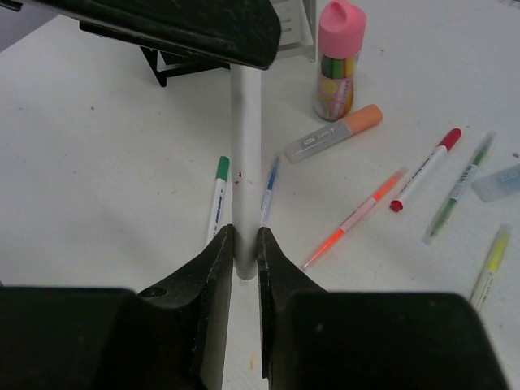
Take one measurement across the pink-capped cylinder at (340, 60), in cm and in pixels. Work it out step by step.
Physical span ~ 3.6 cm
Endpoints: (319, 57), (356, 63)
Apparent span = sqrt((356 - 319)**2 + (63 - 57)**2) = 37 px
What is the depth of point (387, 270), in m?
0.30
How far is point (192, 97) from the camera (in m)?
0.43
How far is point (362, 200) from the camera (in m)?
0.34
